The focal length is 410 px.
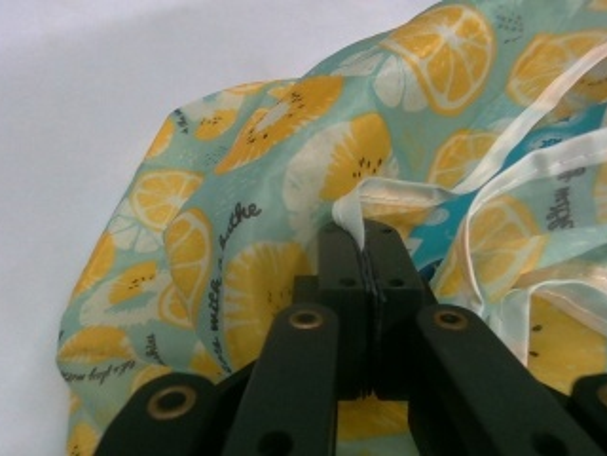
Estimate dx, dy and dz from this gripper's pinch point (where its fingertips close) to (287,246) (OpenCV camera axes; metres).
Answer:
(-0.017, -0.002, 0.005)

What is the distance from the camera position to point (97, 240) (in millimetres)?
258

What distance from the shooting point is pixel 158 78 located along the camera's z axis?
0.311 meters

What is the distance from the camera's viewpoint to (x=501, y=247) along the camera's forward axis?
137 mm

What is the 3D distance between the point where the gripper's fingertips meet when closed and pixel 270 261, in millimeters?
22

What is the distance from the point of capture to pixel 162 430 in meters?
0.053

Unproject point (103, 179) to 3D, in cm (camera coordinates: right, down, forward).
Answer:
(-13.0, -3.1, 27.1)

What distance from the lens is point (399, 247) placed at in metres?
0.094

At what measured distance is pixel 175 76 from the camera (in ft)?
1.046

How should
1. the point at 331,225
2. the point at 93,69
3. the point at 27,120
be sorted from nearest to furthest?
the point at 331,225
the point at 27,120
the point at 93,69

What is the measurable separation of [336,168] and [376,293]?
51 mm

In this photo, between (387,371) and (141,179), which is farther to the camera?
(141,179)

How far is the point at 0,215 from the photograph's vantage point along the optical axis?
0.238m

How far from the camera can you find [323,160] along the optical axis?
120mm

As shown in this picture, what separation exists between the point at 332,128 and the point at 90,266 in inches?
7.19

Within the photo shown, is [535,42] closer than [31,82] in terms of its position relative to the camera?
Yes

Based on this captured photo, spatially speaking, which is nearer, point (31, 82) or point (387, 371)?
point (387, 371)

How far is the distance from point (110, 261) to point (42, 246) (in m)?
0.044

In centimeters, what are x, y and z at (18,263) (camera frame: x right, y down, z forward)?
(-16.1, 2.0, 23.5)

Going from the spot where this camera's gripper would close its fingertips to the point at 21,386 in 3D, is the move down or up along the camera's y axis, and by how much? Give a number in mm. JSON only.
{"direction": "down", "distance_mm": 76}

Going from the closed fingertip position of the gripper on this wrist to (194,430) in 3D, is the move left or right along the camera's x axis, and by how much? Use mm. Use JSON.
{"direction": "left", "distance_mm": 27}

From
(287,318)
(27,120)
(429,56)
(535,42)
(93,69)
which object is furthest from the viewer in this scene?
(93,69)

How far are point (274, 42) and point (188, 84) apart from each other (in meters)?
0.102

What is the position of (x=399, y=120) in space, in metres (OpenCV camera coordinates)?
(0.033, -0.037, 0.140)

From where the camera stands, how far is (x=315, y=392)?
56 millimetres
